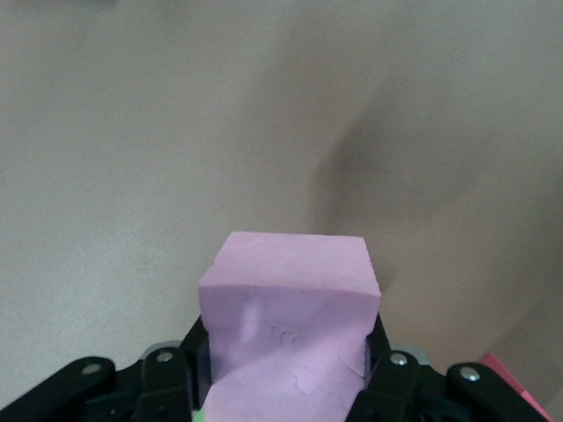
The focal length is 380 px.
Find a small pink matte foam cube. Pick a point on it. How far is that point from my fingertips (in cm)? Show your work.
Where the fingertips would meet: pixel (291, 334), depth: about 16.4 cm
Small pink matte foam cube: pixel (289, 302), depth: about 12.7 cm
Ahead = object depth - fingertip depth = 12.7 - 16.4 = -3.7 cm
Right of the fingertips: about 0.2 cm
Down from the fingertips: about -2.5 cm
Total distance = sqrt(ahead^2 + right^2 + down^2) = sqrt((-3.7)^2 + 0.2^2 + (-2.5)^2) = 4.5 cm
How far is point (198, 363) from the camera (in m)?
0.123
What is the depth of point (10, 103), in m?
0.250
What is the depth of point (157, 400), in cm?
8.7
